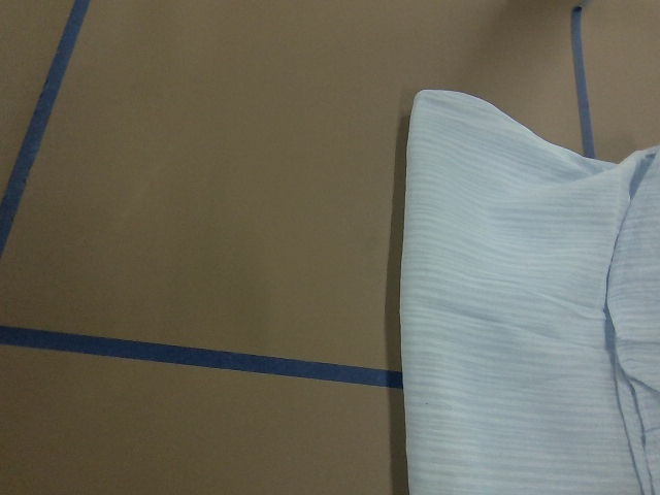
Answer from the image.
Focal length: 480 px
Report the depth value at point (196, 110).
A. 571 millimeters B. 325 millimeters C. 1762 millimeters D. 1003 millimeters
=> B
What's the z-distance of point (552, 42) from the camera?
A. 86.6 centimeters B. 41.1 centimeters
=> B
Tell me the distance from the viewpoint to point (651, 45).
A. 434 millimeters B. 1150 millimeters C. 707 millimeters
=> A
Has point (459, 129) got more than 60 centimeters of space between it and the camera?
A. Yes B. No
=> B
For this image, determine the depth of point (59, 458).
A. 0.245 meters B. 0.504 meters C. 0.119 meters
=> A
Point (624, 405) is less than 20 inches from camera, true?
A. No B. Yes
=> B
